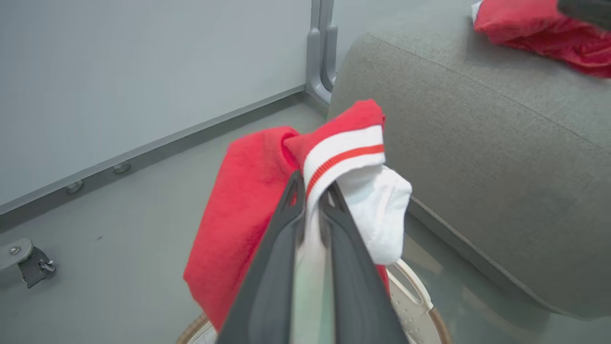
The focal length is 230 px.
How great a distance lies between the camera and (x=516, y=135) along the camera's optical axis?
0.931ft

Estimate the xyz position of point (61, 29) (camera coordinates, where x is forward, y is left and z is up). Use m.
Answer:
(0.343, 0.395, 0.246)

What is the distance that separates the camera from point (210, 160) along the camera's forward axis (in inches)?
25.55

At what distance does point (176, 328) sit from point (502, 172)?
580 mm

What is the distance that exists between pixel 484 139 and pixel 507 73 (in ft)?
0.30

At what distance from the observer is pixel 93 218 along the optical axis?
52.6 centimetres

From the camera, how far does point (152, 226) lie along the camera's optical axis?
523 millimetres

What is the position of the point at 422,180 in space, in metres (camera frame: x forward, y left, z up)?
(0.406, -0.205, 0.003)

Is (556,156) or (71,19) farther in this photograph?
(71,19)

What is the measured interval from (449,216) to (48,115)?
75.0 centimetres

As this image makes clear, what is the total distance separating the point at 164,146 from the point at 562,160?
0.83m

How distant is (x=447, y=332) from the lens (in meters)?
0.28

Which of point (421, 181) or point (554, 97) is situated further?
point (421, 181)

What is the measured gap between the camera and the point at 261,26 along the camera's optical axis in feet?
1.82

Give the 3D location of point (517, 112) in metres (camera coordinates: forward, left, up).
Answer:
(0.282, -0.267, 0.089)

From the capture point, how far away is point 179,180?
1.979ft

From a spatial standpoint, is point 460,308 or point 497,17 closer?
point 497,17

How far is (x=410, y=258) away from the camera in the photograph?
50.9 centimetres

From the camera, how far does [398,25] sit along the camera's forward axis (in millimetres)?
390

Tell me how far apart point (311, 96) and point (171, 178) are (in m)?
0.48

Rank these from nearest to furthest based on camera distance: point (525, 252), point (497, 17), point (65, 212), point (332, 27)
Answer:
point (497, 17), point (525, 252), point (65, 212), point (332, 27)

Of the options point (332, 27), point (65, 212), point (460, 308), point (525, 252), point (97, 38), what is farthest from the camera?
point (332, 27)

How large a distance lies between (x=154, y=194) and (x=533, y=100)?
29.15 inches
